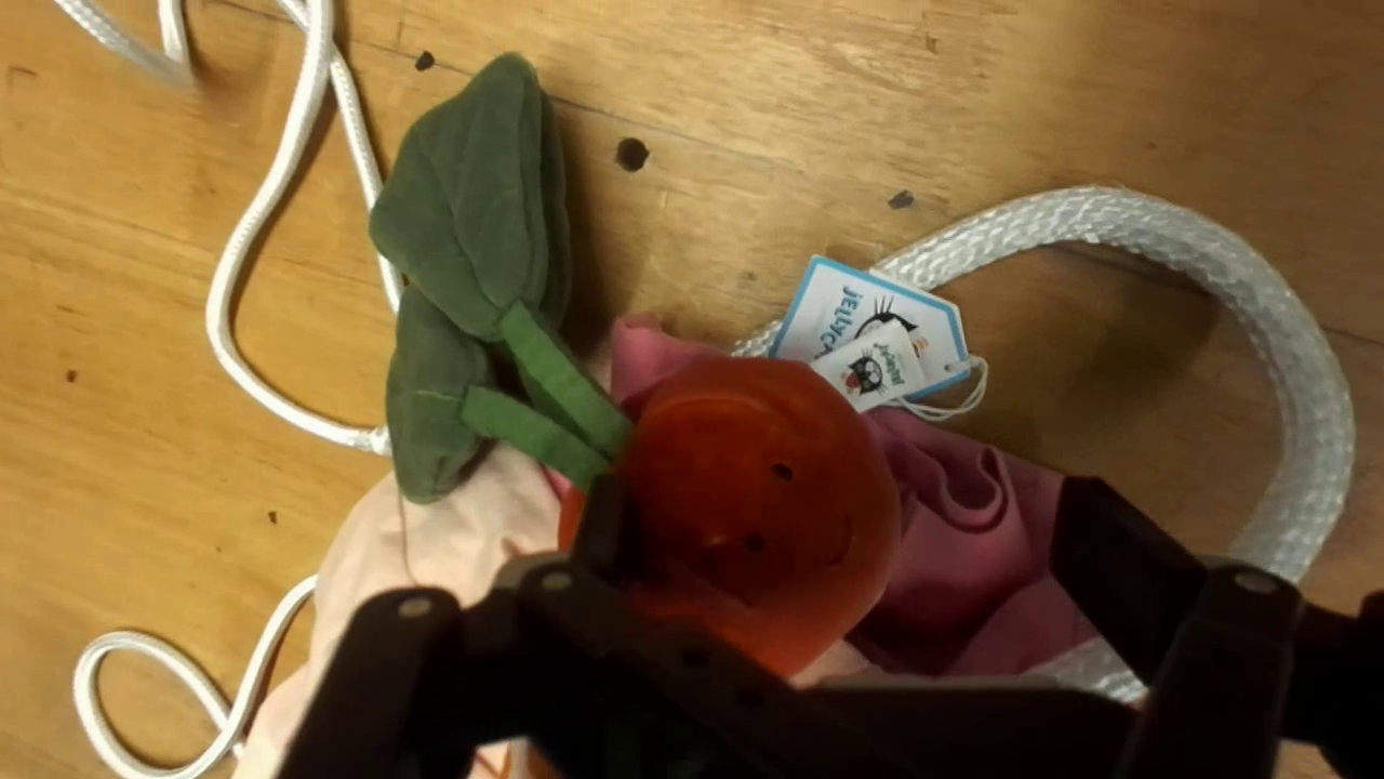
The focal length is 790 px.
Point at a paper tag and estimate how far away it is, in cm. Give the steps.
Location: (872, 369)
Opposite edges: (855, 340), (885, 402)
Apparent span = √((885 - 855)² + (402 - 340)²) = 69 px
Real span ≈ 1.8 cm
Distance = focal length × real span / apparent span = 790 × 1.8 / 69 = 20.6 cm
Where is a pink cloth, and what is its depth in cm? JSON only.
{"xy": [977, 615], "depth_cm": 19.7}
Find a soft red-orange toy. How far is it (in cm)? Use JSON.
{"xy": [752, 469], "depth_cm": 15.9}
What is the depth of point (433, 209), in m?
0.193
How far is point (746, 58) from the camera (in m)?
0.217
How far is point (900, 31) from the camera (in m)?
0.207
